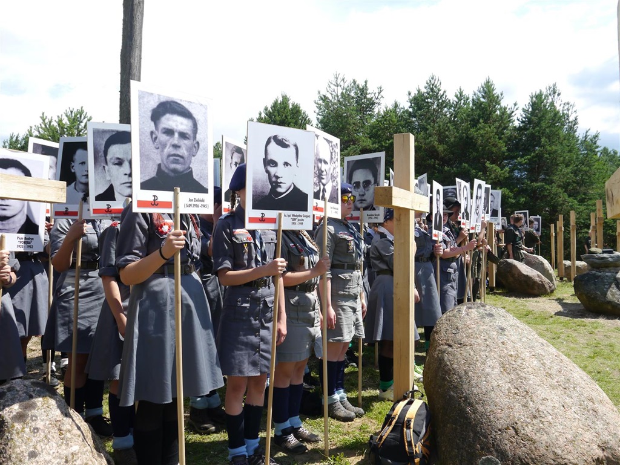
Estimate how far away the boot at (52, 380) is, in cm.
433.0
